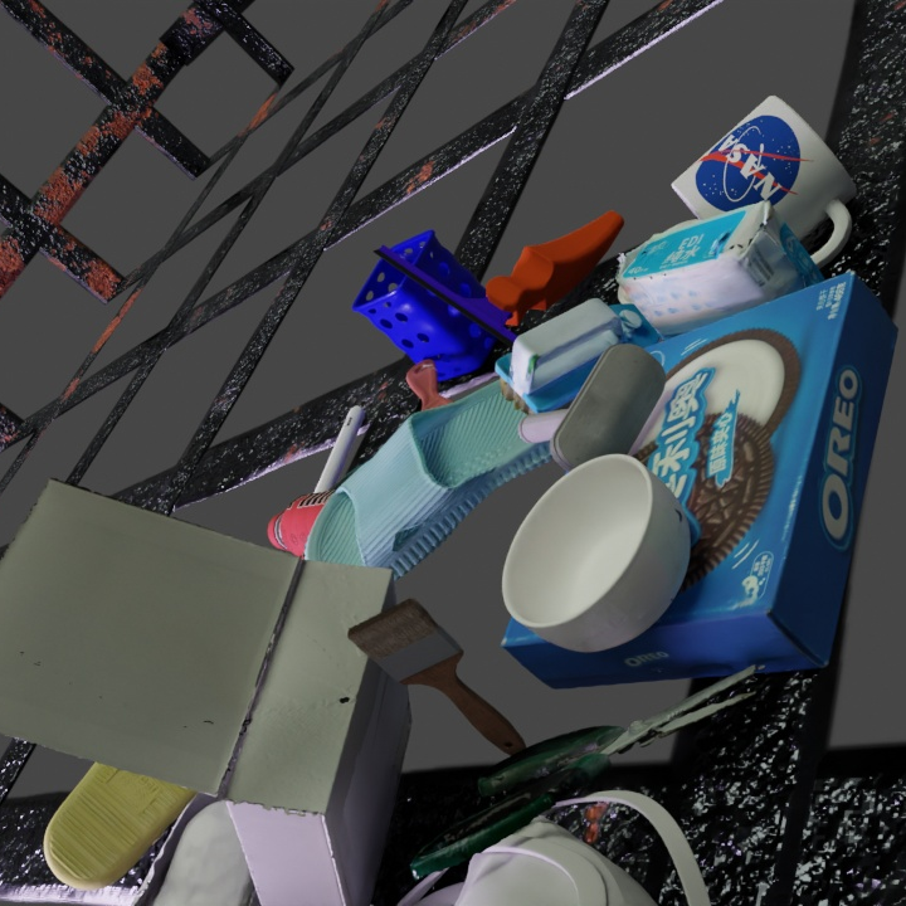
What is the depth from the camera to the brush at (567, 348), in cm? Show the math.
Opposite edges: (513, 391), (634, 306)
True span across the view ≈ 10.6 cm
Span in pixels = √((634 − 513)² + (391 − 306)²) = 148 px
Focal length ≈ 1150 px
Depth = focal length × true span ÷ span in pixels = 1150 × 10.6 ÷ 148 = 82.4 cm
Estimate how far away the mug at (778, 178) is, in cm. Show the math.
Opposite edges: (720, 138), (829, 260)
True span across the view ≈ 11.5 cm
Span in pixels = √((829 − 720)² + (260 − 138)²) = 164 px
Depth = focal length × true span ÷ span in pixels = 1150 × 11.5 ÷ 164 = 80.6 cm
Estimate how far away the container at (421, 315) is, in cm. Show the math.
Opposite edges: (377, 262), (488, 359)
True span across the view ≈ 14.0 cm
Span in pixels = √((488 − 377)² + (359 − 262)²) = 147 px
Depth = focal length × true span ÷ span in pixels = 1150 × 14.0 ÷ 147 = 109.5 cm
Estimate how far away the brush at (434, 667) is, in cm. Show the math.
Opposite edges: (377, 614), (516, 753)
True span across the view ≈ 11.1 cm
Span in pixels = √((516 − 377)² + (753 − 614)²) = 197 px
Depth = focal length × true span ÷ span in pixels = 1150 × 11.1 ÷ 197 = 64.8 cm
